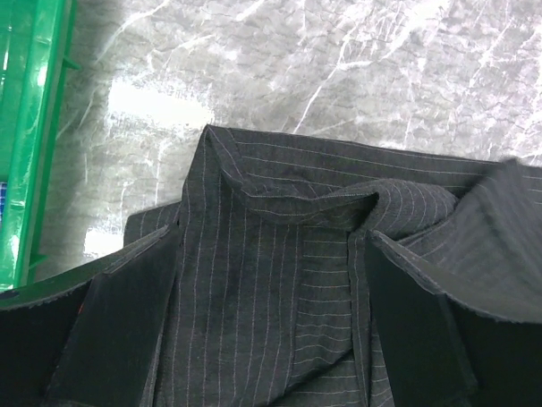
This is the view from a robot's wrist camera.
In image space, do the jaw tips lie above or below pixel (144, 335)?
Above.
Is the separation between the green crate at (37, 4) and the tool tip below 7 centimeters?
No.
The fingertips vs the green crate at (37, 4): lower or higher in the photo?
Lower.
